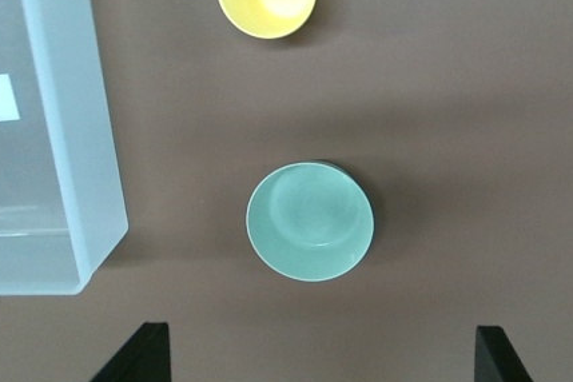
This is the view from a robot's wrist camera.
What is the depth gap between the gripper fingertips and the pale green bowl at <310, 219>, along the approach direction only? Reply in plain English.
14.4 inches.
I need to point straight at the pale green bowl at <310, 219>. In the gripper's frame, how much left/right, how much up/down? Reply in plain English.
Shift 1.5 inches left and 2.1 inches down.
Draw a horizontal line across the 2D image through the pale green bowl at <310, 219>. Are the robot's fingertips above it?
No.
